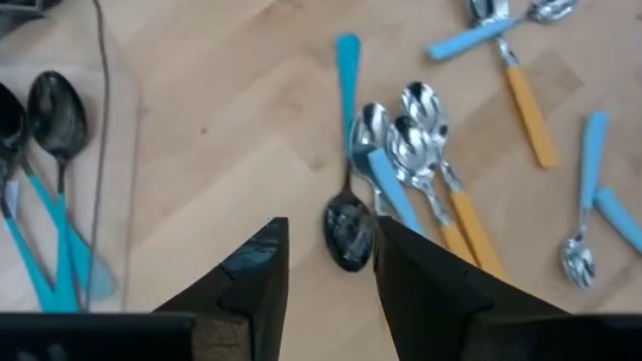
Question: If the picture loses rows of pixels from its top, does the blue handle @ <596, 125> outlast the light-blue spoon handle @ <347, 41>?
Answer: Yes

Question: Sliding the blue handle @ <596, 125> straight sideways in the image until it meets the light-blue spoon handle @ <347, 41>, which direction would it travel: right or left?
Answer: Left

Question: Would a line sliding down from the top of the photo reach the light-blue spoon handle @ <347, 41> before the blue handle @ <596, 125>?
Answer: Yes

Question: If the image were flipped only top to bottom, which side of the blue handle @ <596, 125> would the light-blue spoon handle @ <347, 41> be on, right or left?
Answer: Left

